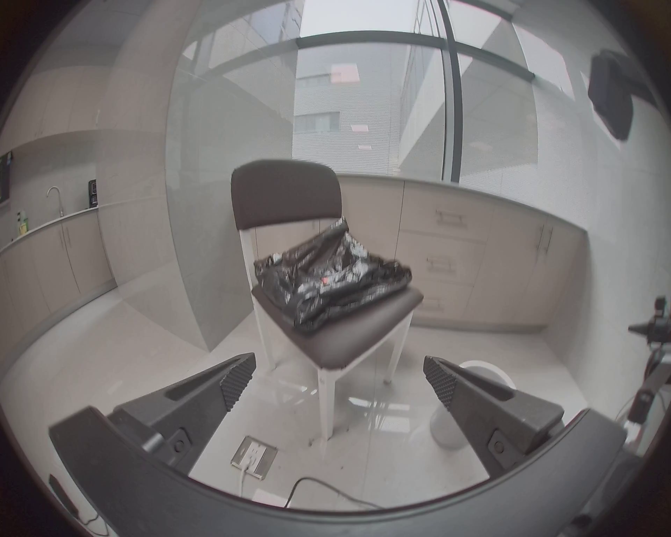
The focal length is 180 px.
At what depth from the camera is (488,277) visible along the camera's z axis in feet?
2.48

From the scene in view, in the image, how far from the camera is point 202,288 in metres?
0.69

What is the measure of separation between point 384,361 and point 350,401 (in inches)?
10.62

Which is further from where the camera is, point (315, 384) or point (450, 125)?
point (450, 125)

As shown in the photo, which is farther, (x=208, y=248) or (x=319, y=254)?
(x=208, y=248)

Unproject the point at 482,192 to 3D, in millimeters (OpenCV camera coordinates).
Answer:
(659, -342, 629)

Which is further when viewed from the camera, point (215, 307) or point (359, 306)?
point (215, 307)

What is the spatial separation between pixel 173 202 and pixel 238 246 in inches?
16.38

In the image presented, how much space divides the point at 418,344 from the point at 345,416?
56.1 centimetres

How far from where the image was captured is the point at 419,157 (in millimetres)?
1077

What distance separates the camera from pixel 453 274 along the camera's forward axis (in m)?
0.80

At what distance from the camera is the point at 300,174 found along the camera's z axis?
0.52 metres

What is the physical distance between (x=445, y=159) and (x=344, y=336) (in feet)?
4.46

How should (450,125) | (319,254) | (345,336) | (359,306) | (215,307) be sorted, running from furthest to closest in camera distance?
(450,125)
(215,307)
(319,254)
(359,306)
(345,336)

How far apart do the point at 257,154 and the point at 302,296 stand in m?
0.95

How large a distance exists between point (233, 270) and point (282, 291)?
64.3 centimetres

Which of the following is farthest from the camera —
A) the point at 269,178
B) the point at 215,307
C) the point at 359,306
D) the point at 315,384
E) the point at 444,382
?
the point at 215,307

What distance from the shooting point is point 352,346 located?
317 millimetres

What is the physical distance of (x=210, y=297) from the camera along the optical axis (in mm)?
741

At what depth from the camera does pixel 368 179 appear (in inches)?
29.00

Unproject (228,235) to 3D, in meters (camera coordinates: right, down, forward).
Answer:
(-0.518, -0.167, 0.803)

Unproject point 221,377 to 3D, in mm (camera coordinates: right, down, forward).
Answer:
(-50, 48, 64)

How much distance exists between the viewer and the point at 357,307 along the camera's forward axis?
390mm
